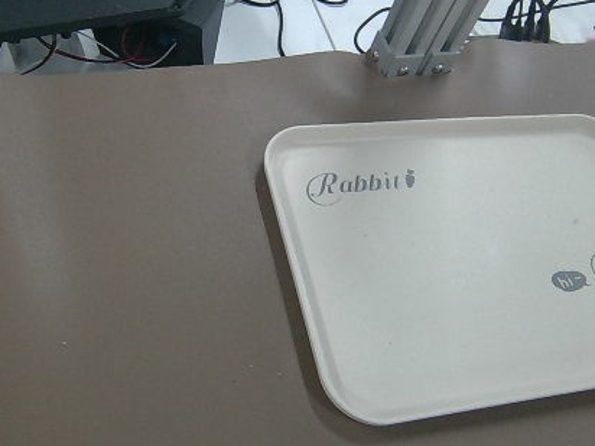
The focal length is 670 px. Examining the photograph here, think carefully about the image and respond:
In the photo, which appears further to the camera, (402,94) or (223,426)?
(402,94)

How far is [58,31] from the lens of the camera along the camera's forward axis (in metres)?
0.48

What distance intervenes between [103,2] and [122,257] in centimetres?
21.1

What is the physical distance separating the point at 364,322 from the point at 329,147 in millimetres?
141

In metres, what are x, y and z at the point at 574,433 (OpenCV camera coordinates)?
(0.170, 0.130, 0.426)

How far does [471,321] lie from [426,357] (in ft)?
0.15

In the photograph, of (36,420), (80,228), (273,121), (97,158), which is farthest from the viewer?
(273,121)

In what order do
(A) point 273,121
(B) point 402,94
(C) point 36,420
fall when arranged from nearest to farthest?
1. (C) point 36,420
2. (A) point 273,121
3. (B) point 402,94

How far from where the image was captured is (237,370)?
0.39m

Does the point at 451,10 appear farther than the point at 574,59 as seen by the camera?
No

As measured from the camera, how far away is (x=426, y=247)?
0.47 meters

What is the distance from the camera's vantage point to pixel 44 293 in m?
0.39

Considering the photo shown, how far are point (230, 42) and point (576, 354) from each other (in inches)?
17.55

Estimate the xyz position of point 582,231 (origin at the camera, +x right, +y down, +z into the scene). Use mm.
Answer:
(211, 7, 519)

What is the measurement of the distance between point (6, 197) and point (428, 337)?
28.4 cm

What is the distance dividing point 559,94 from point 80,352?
1.492 ft

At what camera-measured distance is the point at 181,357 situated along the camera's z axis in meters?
0.39

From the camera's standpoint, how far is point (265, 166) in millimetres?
479

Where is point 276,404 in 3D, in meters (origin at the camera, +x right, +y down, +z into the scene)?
(-0.012, 0.106, 0.387)

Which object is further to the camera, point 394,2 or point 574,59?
point 574,59

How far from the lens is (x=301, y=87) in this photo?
1.739ft

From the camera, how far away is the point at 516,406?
0.43 m

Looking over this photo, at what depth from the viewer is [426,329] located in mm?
439
